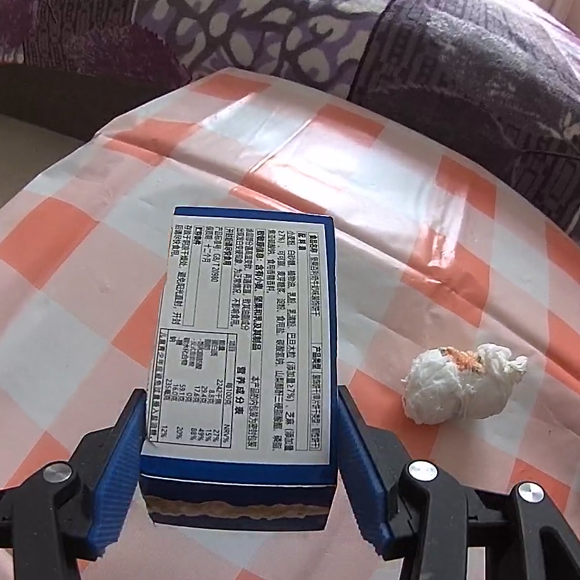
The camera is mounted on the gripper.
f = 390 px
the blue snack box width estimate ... 5.4 cm.
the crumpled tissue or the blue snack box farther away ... The crumpled tissue.
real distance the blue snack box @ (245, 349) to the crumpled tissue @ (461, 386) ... 11.1 cm.
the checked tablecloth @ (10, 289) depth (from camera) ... 19.8 cm.
